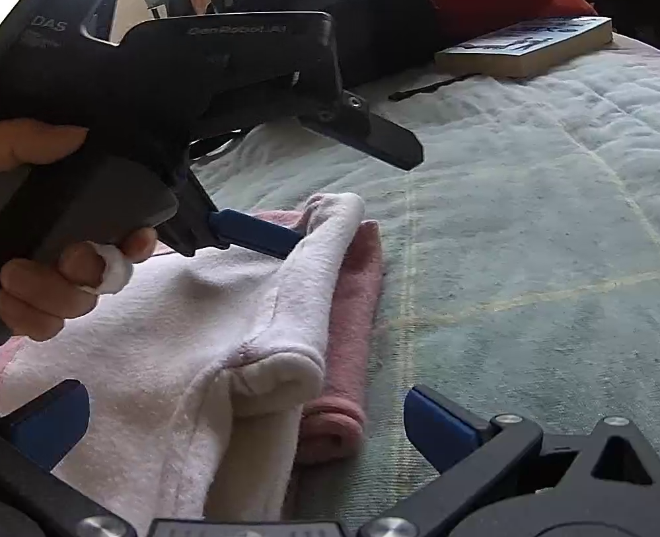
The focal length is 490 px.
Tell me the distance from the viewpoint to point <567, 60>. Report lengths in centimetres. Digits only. 57.7
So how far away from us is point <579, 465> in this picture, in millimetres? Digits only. 71
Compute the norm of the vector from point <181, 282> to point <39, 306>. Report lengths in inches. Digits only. 4.5
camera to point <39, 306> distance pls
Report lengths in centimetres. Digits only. 15.8
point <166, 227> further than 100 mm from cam yep
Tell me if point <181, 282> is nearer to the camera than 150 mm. nope
